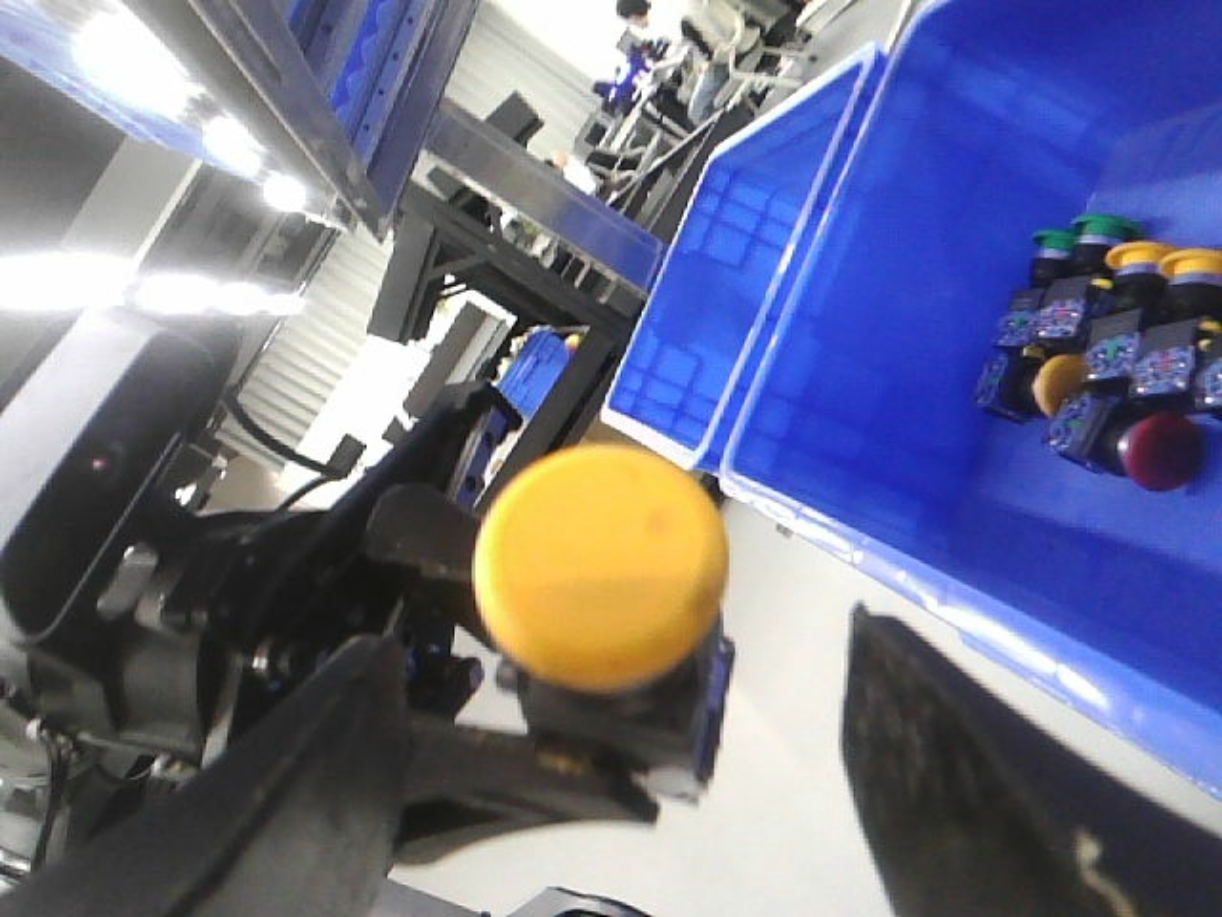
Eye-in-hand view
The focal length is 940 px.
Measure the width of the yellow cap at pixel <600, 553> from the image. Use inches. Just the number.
1.5
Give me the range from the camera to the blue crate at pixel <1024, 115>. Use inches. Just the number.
23.7
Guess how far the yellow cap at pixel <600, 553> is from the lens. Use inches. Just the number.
5.5
